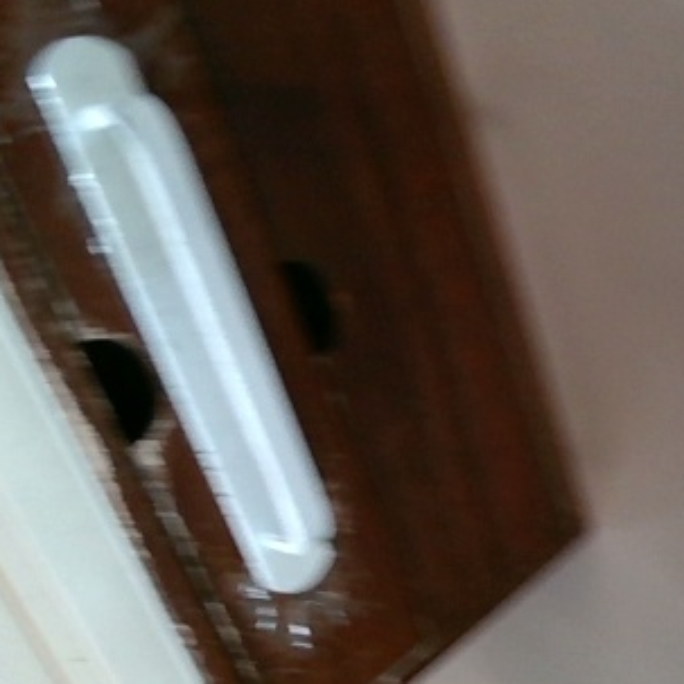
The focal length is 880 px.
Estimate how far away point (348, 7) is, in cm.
34.6
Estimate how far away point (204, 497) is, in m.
0.324
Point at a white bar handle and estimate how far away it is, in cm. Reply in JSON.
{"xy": [183, 310], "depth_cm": 30.1}
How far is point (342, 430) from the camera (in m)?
0.358
